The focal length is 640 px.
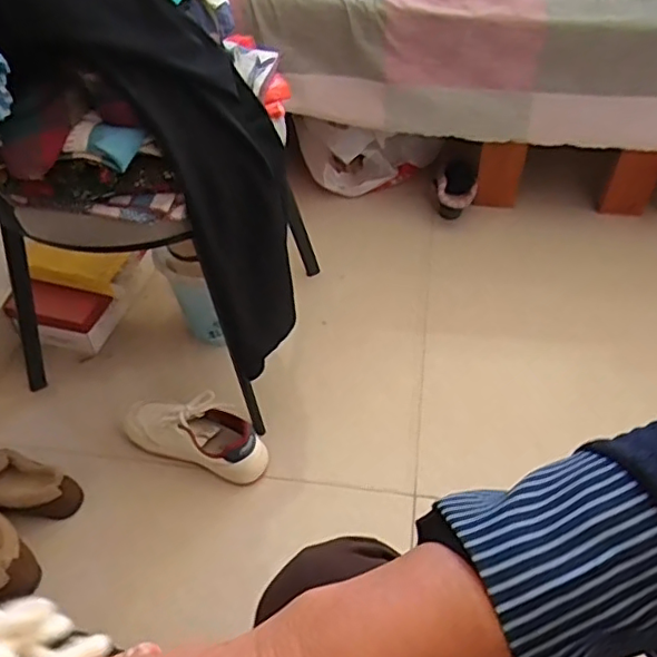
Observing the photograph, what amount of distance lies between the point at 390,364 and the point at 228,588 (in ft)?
1.67

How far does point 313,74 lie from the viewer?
1365 millimetres

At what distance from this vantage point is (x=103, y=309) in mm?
1199

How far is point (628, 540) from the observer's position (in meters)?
0.23

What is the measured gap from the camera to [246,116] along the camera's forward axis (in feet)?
2.71

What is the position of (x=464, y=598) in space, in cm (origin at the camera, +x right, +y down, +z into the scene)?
(4.7, 9.2, 22.1)

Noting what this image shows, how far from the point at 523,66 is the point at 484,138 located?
0.518 feet

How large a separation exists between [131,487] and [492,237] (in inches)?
35.48

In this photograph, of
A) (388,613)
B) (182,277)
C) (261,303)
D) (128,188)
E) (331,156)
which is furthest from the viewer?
(331,156)

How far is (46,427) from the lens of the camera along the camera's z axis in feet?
3.85

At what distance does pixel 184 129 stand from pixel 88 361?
1.999ft

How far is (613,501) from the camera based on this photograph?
24.3 centimetres

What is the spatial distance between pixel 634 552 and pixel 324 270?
114.5cm

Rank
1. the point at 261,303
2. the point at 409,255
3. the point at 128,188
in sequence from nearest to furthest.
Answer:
the point at 128,188, the point at 261,303, the point at 409,255

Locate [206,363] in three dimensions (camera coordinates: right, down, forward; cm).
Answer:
(-24.6, 7.1, 130.1)

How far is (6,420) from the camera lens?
114.0cm

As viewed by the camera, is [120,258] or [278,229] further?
[120,258]

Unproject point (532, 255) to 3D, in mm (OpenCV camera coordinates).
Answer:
(444, -158, 1401)

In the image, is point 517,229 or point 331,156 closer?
point 517,229

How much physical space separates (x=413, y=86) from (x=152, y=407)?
81.3 cm

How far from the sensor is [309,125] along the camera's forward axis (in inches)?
59.14

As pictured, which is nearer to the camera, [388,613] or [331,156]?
[388,613]

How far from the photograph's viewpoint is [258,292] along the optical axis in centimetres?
90.1
